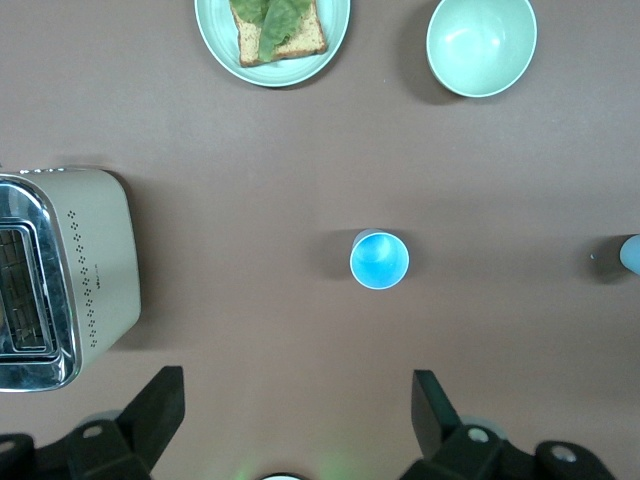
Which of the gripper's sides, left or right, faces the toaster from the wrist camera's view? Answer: left
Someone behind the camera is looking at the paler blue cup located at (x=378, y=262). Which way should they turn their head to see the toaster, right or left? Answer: left
